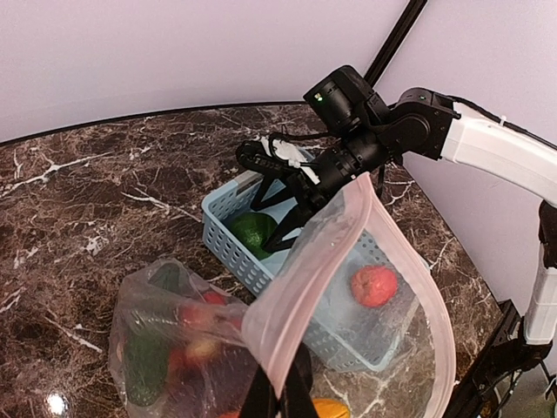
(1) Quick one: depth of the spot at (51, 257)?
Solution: approximately 0.316 m
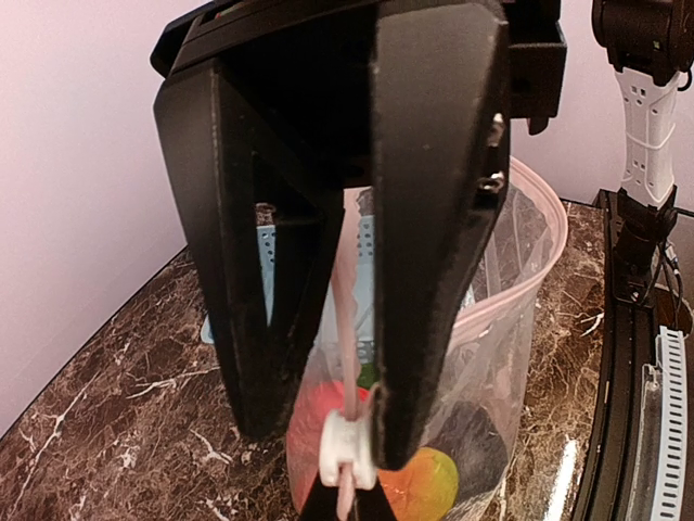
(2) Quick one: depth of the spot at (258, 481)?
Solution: approximately 0.333 m
